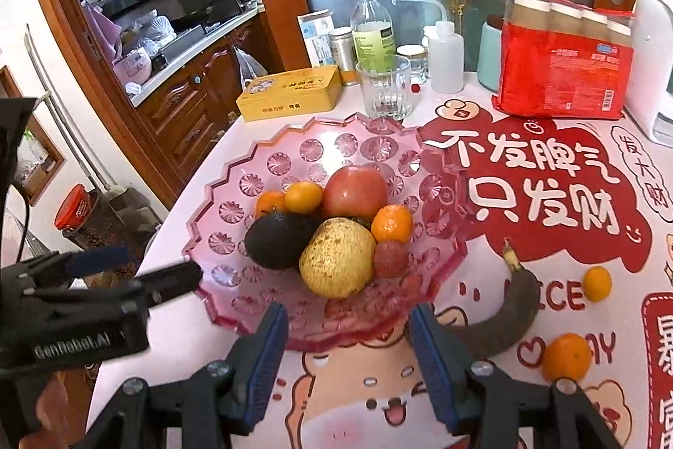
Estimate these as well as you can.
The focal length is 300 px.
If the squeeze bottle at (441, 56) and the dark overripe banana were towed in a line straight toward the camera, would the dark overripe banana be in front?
Yes
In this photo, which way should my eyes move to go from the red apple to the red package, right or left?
Right
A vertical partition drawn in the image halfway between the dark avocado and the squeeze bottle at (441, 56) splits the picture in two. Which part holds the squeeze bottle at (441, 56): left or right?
Right
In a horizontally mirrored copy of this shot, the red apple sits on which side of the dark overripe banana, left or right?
Right
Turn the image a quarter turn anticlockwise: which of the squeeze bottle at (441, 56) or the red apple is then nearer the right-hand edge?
The red apple
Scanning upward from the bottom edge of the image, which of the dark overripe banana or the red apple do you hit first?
The dark overripe banana
